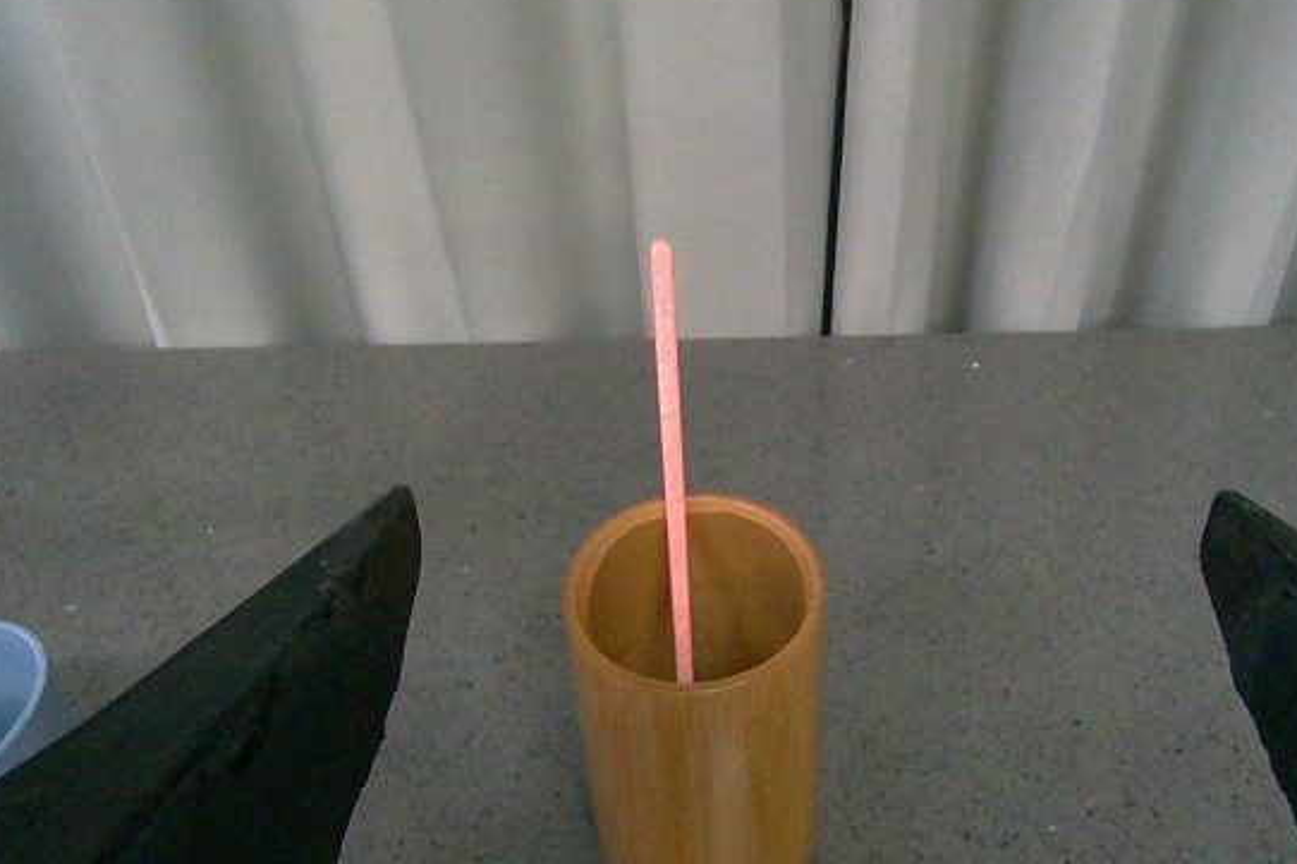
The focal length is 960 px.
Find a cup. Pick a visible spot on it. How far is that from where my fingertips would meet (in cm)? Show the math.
Where the fingertips would meet: at (789, 515), depth ~ 10.0 cm
Cup: at (704, 767), depth ~ 27.1 cm
Ahead = object depth - fingertip depth = 27.1 - 10.0 = 17.1 cm
Right of the fingertips ~ -1.1 cm
Down from the fingertips ~ 11.1 cm
Straight-line distance = sqrt(ahead**2 + right**2 + down**2) = sqrt(17.1**2 + (-1.1)**2 + 11.1**2) = 20.4 cm
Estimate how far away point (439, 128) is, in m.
0.575
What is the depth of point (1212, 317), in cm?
66.6
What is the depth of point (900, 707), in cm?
39.9
